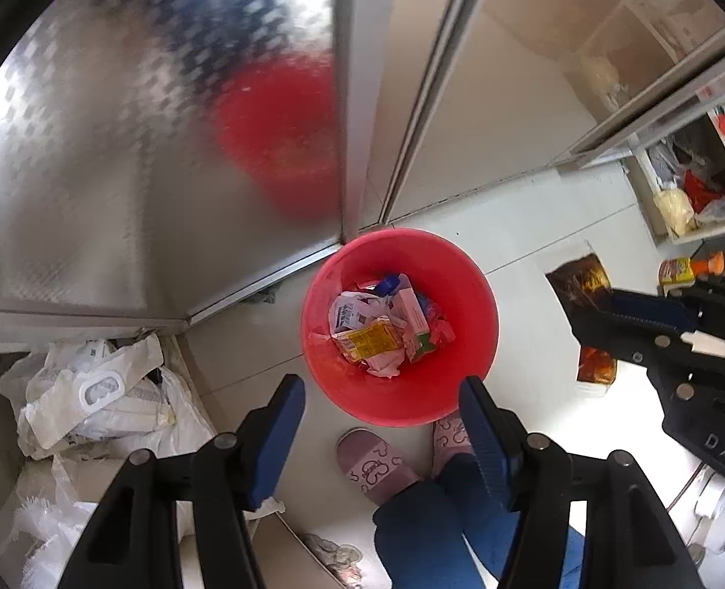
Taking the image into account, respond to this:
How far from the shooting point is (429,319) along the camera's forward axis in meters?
0.449

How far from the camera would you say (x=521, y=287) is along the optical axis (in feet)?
1.851

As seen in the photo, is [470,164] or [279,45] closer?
[279,45]

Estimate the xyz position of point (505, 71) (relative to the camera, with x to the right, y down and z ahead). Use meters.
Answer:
(0.104, -0.168, 0.169)

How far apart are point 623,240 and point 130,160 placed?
94.5cm

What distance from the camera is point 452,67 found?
150 millimetres

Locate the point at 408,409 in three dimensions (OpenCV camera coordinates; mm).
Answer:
(54, 139, 353)

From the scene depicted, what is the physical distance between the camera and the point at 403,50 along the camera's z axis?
0.130 metres

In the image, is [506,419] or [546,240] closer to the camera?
[506,419]

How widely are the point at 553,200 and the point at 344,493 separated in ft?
2.524

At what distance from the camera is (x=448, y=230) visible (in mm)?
563

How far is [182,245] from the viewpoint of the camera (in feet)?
0.762

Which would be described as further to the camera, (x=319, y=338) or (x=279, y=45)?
(x=319, y=338)

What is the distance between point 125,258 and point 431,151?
29.7cm

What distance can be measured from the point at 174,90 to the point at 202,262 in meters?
0.226

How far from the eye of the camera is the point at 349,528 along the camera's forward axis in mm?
506

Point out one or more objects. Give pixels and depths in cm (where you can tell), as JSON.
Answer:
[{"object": "red bin", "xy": [456, 282], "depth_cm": 36.9}, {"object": "orange-capped bottle", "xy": [689, 268]}, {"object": "yellow packet", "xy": [372, 339], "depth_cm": 46.1}]

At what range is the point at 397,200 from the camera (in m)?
0.410
